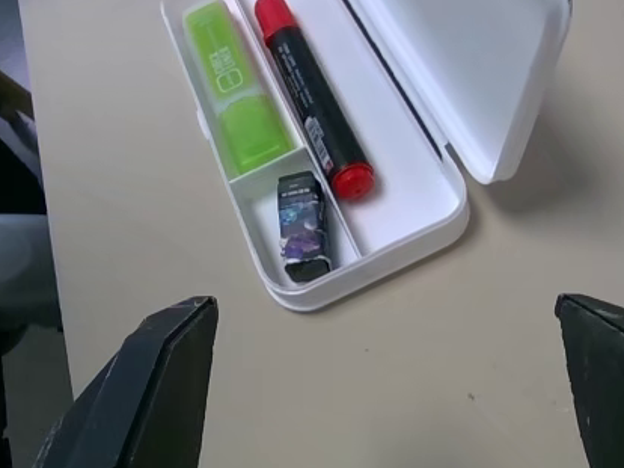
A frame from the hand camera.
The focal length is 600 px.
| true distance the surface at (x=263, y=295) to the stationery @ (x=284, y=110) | 86 millimeters. |
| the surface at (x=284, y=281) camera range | 236 millimeters. |
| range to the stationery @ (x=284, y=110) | 272 millimeters. |
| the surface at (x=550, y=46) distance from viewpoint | 161 millimeters. |
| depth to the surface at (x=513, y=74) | 180 millimeters. |
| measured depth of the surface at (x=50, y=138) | 313 millimeters. |
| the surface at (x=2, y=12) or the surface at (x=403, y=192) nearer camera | The surface at (x=403, y=192). |
